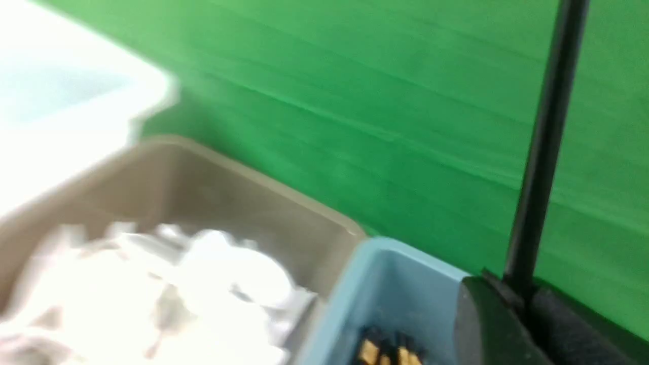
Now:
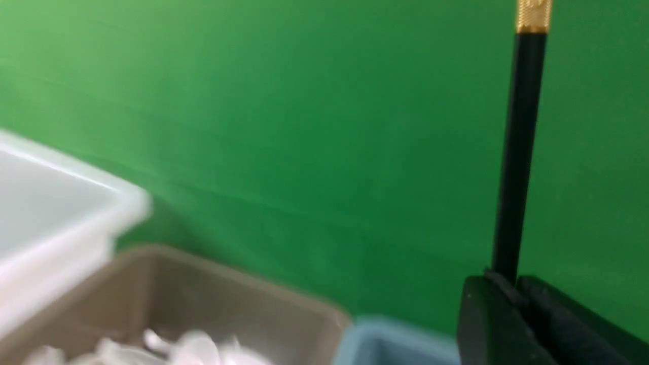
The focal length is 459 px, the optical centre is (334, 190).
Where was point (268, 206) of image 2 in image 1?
[298, 108]
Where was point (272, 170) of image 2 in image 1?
[306, 68]
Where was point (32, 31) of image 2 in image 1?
out of view
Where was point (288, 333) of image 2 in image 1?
[304, 240]
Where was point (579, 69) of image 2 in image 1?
out of view
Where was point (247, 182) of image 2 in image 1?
[278, 80]
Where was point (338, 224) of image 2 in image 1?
[370, 136]
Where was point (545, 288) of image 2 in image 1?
on the gripper
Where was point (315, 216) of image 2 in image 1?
[346, 124]
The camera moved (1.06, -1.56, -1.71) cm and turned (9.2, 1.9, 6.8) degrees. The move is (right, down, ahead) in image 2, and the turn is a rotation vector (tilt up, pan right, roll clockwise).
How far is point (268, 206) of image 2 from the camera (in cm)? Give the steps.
Same point in image 1: (298, 108)
Lens distortion: small
With the camera's turn undone = (298, 108) rotated by (-9.2, -1.9, -6.8) degrees = (278, 188)
Disparity in y = 188 − 206 = -18 px
Pixels from centre = 188 − 190 = -2 px
Depth = (focal length × move down − pixels from centre × move ahead) ÷ disparity = (459 × (-1.56) − (-2) × (-1.71)) ÷ (-18) = (-716.04 − 3.42) ÷ (-18) = -719.46 ÷ (-18) = 40.0 cm
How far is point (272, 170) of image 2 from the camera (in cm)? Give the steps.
Same point in image 1: (306, 68)
Lens distortion: small
With the camera's turn undone = (306, 68) rotated by (-9.2, -1.9, -6.8) degrees = (282, 149)
Disparity in y = 149 − 170 = -21 px
Pixels from centre = 149 − 190 = -41 px
Depth = (focal length × move down − pixels from centre × move ahead) ÷ disparity = (459 × (-1.56) − (-41) × (-1.71)) ÷ (-21) = (-716.04 − 70.11) ÷ (-21) = -786.15 ÷ (-21) = 37.4 cm
